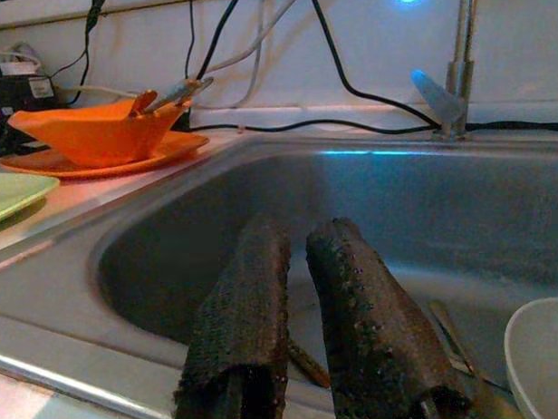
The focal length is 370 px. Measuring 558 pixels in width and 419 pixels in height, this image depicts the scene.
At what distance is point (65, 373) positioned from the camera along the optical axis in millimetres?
130

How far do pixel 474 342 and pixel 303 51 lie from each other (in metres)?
0.422

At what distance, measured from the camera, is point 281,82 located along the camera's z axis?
0.539 meters

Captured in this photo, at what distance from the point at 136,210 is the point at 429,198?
1.057 ft

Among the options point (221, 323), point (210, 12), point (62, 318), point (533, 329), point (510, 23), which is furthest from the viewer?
point (210, 12)

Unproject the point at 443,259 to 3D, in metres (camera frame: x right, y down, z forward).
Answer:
(0.201, 0.061, 0.441)

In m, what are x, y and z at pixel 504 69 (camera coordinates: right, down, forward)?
(0.276, -0.172, 0.439)

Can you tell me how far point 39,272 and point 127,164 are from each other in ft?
0.667

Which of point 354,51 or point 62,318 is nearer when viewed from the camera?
point 62,318

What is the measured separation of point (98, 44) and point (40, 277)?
572mm

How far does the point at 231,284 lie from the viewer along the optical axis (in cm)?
7.0

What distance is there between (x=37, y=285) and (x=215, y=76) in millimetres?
451

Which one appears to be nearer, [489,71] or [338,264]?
[338,264]

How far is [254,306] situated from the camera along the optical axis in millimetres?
64

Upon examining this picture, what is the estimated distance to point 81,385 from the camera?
0.125 m

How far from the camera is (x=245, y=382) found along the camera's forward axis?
5.7 centimetres

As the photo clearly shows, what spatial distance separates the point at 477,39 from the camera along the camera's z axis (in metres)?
0.434

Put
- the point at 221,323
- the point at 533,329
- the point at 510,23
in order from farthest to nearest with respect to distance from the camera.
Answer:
the point at 510,23, the point at 533,329, the point at 221,323

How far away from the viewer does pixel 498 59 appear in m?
0.436

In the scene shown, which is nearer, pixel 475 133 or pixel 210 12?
pixel 475 133

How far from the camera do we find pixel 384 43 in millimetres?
466

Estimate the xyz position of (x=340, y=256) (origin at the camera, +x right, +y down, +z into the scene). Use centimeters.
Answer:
(1.3, 1.0, 7.9)

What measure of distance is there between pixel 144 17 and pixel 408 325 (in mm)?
650
